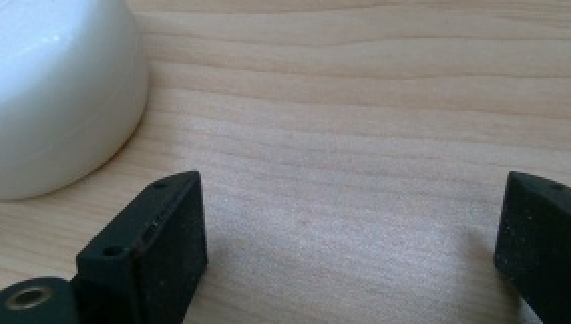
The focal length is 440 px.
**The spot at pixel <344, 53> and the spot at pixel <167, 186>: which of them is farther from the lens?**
The spot at pixel <344, 53> is farther.

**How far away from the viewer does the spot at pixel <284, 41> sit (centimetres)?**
14.2 centimetres.

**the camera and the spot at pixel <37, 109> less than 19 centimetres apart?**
yep

